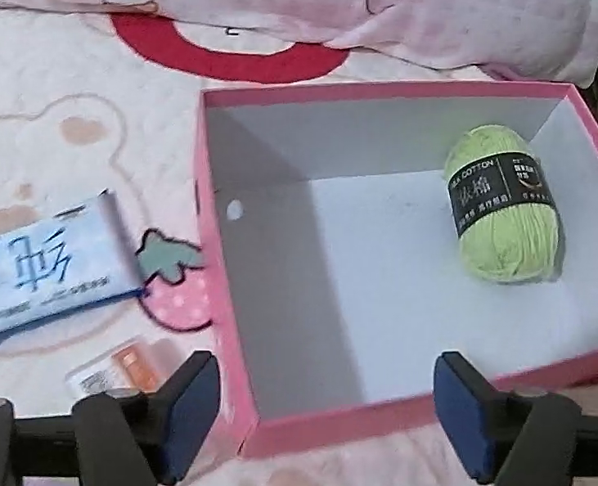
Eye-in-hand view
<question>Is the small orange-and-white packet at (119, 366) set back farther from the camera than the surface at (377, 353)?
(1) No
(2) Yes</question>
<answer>(1) No</answer>
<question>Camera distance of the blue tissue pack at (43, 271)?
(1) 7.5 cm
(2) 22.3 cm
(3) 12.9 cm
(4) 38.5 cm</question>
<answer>(4) 38.5 cm</answer>
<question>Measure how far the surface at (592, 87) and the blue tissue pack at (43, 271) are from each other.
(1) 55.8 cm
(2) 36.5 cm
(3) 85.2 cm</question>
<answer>(3) 85.2 cm</answer>
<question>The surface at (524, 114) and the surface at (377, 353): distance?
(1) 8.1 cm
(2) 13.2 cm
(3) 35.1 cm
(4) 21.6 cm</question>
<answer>(4) 21.6 cm</answer>
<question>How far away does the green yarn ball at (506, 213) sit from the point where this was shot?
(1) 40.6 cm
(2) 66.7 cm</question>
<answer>(1) 40.6 cm</answer>
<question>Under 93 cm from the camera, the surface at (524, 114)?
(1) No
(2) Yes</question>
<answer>(2) Yes</answer>
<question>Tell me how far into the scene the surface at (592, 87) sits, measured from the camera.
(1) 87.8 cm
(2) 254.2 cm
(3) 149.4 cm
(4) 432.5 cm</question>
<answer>(1) 87.8 cm</answer>
